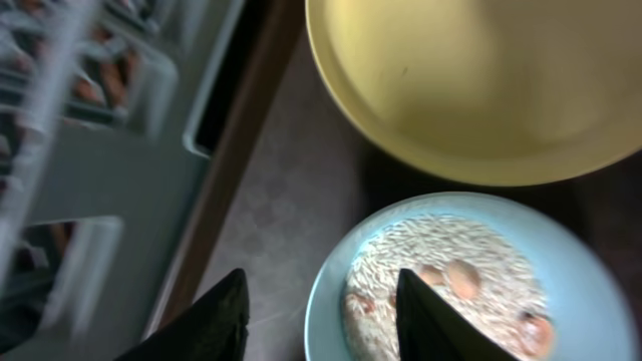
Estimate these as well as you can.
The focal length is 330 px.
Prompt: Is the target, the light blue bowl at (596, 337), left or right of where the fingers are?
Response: right

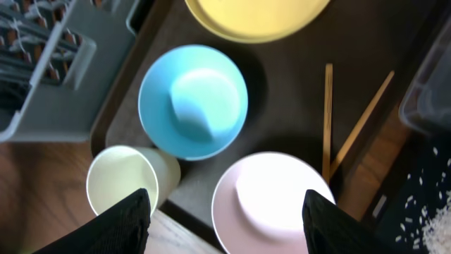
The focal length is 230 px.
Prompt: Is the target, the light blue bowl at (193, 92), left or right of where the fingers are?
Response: left

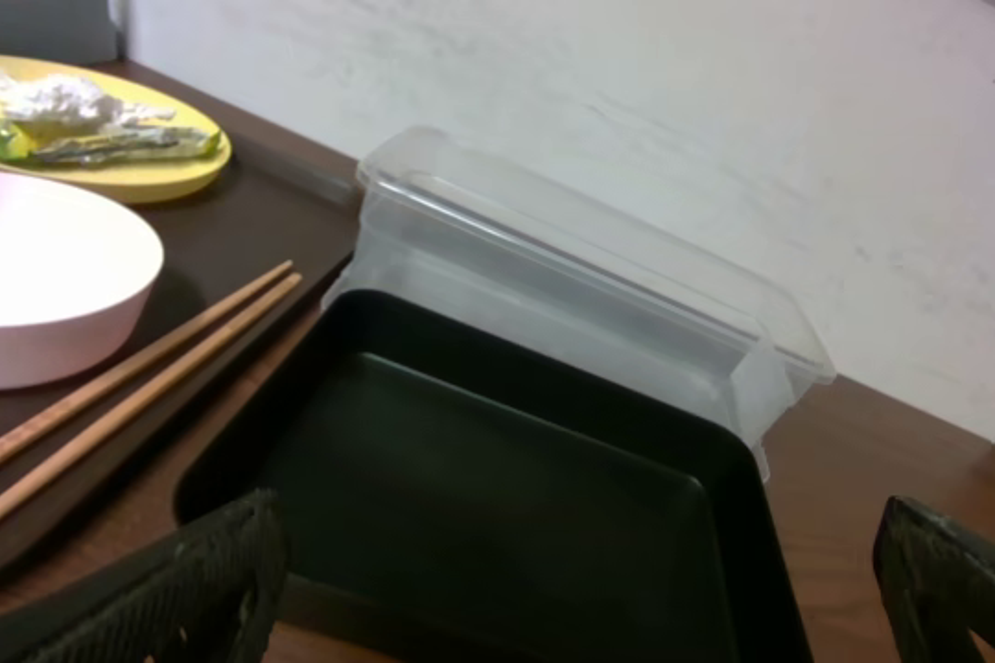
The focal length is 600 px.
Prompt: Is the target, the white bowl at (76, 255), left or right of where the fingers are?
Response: left

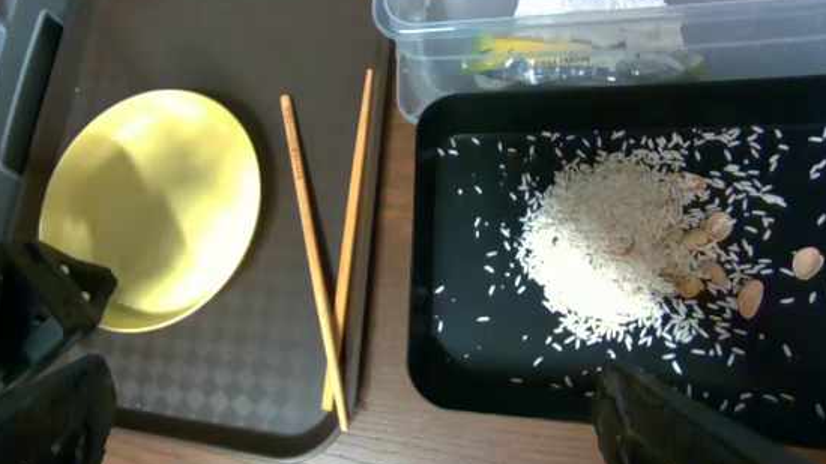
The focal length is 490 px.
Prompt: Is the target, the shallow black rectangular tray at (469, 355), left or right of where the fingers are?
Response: right

